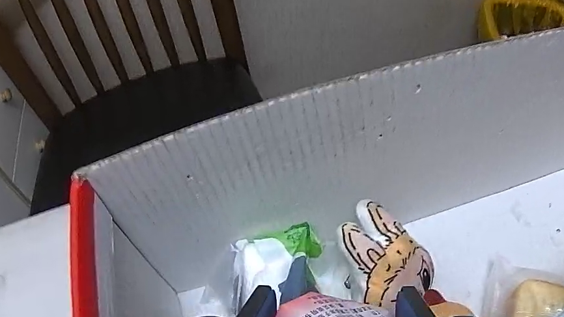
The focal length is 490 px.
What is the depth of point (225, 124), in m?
0.17
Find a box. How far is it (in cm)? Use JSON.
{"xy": [537, 151], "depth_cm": 24.3}
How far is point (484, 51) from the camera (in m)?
0.18
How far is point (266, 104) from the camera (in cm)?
16.9
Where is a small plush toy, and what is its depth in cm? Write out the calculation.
Pixel: (385, 257)
Endpoints: (351, 287), (407, 232)
Apparent size = √((407 - 351)² + (287 - 232)²) = 78 px
Real size ≈ 3.5 cm
Depth = focal length · real size / apparent size = 490 · 3.5 / 78 = 22.0 cm
